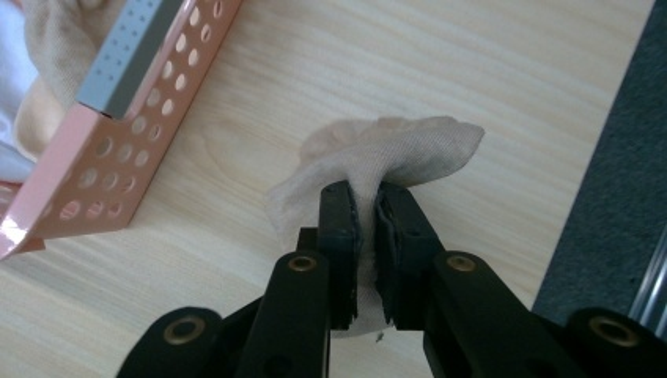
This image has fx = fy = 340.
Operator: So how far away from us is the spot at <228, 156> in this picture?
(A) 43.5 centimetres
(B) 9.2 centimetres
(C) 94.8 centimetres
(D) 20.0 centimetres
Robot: (D)
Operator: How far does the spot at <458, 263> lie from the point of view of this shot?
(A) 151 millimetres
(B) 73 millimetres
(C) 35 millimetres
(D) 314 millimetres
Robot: (B)
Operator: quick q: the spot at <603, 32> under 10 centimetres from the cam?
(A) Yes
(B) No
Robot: (B)
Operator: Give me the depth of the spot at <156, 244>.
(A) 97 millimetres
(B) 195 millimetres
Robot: (B)
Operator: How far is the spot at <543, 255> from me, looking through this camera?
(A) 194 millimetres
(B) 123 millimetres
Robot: (A)
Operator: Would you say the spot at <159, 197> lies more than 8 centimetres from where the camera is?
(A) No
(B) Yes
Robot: (B)
